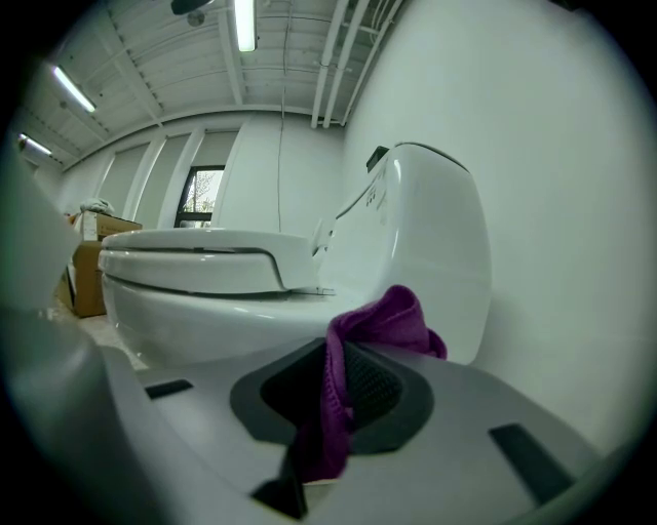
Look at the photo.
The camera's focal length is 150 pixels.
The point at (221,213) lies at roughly 1550 millimetres from the camera.
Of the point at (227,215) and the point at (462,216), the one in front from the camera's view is the point at (462,216).
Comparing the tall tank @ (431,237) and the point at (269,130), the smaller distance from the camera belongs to the tall tank @ (431,237).
